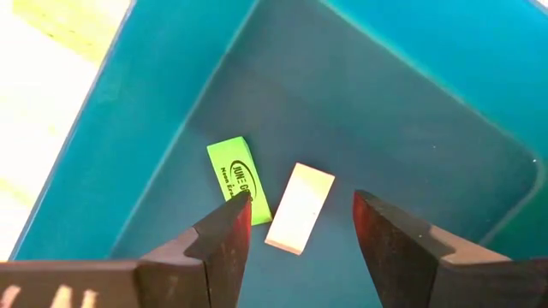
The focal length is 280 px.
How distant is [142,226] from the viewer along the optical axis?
0.537 feet

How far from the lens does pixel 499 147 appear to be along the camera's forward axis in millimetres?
137

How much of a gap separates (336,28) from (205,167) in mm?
98

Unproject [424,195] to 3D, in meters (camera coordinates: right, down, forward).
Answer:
(0.077, 0.021, 0.146)

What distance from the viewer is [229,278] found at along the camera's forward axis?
7.6cm

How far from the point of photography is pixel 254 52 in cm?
13.8

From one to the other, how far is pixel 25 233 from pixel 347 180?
0.135 metres

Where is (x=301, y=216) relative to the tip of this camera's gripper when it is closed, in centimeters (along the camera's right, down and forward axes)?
(0.2, 1.4, 3.8)

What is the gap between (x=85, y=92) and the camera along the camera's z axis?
5.99 inches

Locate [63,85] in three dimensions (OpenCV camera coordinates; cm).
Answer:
(-12.0, -3.8, 15.2)

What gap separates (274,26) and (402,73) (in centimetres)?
6.6

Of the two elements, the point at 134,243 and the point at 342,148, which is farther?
the point at 134,243

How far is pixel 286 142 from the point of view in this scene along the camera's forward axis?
0.146m

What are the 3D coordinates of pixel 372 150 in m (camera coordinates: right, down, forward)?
(0.048, -0.002, 0.143)

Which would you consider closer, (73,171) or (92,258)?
(73,171)

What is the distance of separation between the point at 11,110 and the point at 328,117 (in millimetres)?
180

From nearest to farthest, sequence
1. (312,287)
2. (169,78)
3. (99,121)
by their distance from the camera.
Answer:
(99,121) → (169,78) → (312,287)

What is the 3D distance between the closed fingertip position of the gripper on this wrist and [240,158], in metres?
0.048

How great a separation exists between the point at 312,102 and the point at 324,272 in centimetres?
9.7

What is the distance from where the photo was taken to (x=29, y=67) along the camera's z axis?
0.152m

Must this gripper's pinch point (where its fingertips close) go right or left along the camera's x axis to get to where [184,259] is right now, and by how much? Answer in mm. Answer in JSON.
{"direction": "left", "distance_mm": 30}

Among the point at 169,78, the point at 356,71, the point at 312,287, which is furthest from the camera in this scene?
the point at 312,287

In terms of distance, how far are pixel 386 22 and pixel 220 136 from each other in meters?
0.098

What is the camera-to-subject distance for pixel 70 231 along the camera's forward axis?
0.117m

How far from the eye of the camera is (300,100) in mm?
141

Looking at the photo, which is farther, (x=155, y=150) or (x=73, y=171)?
(x=155, y=150)

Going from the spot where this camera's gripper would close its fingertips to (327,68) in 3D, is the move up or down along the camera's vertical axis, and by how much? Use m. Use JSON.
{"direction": "up", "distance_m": 0.061}
